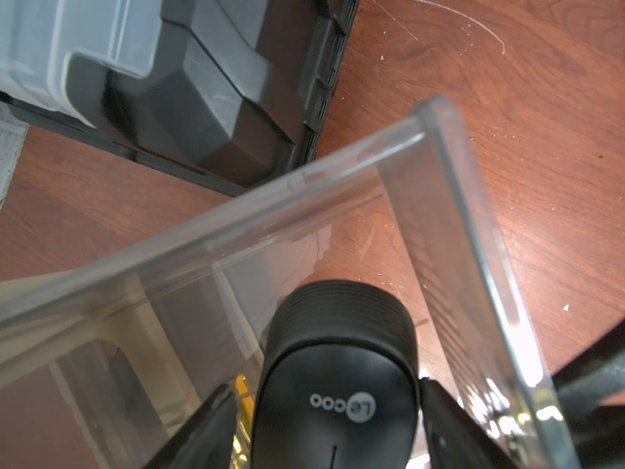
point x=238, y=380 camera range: 30.5 centimetres.
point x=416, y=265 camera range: 26.1 centimetres.
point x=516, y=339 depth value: 5.9 centimetres.
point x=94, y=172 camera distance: 32.4 centimetres.
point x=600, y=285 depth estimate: 23.3 centimetres.
